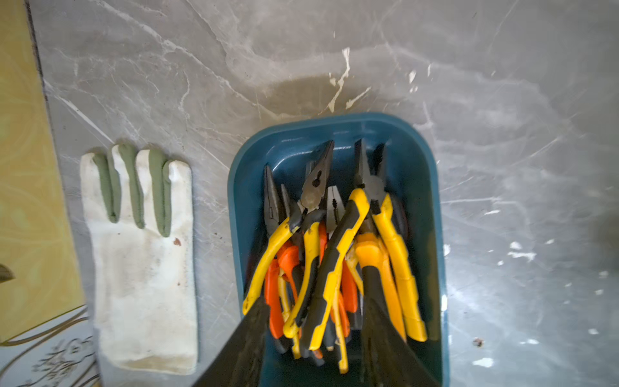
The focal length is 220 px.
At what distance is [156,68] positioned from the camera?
0.245 meters

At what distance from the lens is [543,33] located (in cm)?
19.8

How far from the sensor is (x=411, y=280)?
18.5cm

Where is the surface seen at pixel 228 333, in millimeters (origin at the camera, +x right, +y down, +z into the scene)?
(-100, 166, 260)

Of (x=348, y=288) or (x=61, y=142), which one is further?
(x=61, y=142)

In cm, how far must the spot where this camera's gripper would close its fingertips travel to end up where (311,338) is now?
6.9

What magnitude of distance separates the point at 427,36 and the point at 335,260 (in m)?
0.216

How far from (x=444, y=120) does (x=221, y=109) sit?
0.232 m

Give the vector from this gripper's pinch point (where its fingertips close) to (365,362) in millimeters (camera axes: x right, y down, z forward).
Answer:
(20, 11, -14)

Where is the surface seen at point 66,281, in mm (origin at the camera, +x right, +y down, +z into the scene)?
(-358, 130, 316)

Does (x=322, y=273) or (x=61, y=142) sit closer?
(x=322, y=273)

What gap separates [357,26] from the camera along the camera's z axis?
0.217 meters

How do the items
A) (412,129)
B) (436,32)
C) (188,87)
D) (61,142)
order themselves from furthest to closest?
(61,142)
(188,87)
(436,32)
(412,129)

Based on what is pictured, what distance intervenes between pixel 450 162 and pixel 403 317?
5.69 inches

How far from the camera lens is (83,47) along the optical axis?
254mm

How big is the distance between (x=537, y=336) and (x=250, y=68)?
1.286 feet

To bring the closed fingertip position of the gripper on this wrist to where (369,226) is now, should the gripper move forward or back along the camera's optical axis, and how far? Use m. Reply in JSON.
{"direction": "forward", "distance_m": 0.098}

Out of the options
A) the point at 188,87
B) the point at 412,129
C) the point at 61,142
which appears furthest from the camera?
the point at 61,142

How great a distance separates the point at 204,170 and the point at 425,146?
0.731ft

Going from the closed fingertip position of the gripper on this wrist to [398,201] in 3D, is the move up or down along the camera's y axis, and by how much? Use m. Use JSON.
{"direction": "up", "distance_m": 0.038}

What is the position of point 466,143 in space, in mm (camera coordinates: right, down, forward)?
(152, -39, 212)

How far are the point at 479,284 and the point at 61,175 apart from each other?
498 mm

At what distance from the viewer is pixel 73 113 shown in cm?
26.2

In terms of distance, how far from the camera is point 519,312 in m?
0.218

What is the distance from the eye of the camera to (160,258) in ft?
0.826

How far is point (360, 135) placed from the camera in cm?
20.1

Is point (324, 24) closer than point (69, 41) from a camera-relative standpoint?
Yes
